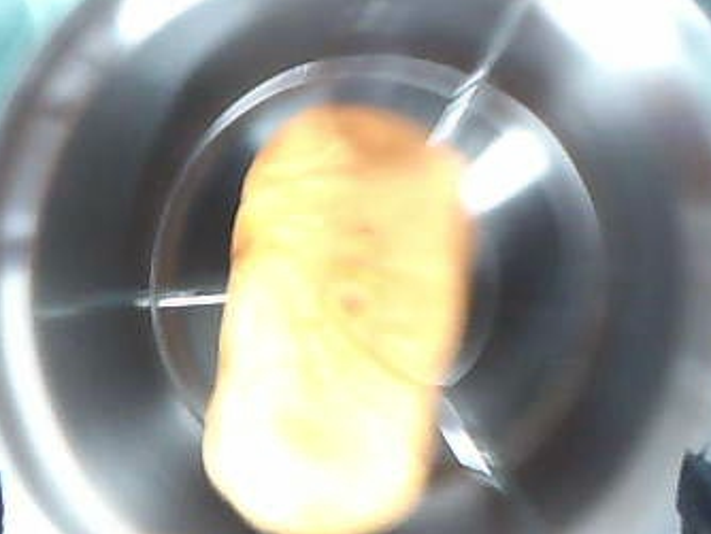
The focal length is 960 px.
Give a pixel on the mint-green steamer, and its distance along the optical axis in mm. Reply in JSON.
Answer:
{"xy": [67, 288], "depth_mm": 205}

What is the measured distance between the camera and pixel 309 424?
19.1 cm

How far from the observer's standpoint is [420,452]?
0.642ft

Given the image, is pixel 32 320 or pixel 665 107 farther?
pixel 32 320

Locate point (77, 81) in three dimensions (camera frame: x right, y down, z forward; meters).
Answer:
(-0.054, -0.036, 0.185)

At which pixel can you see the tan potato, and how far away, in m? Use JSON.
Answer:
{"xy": [337, 320], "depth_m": 0.193}

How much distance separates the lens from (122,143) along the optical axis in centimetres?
20.5

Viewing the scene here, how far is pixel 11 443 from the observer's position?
19.3cm

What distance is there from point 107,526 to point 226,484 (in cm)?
2.6

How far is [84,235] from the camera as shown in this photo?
207 millimetres

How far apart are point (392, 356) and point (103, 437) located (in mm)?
65

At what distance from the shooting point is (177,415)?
224 mm

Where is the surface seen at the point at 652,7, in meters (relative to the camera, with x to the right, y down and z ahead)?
(0.055, -0.048, 0.180)

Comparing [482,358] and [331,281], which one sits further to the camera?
[482,358]

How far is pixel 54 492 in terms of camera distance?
0.195 metres

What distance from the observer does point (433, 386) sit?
19.7 centimetres

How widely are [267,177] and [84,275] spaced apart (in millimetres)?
46

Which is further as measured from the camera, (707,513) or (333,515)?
(333,515)

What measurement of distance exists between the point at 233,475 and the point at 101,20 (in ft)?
0.307
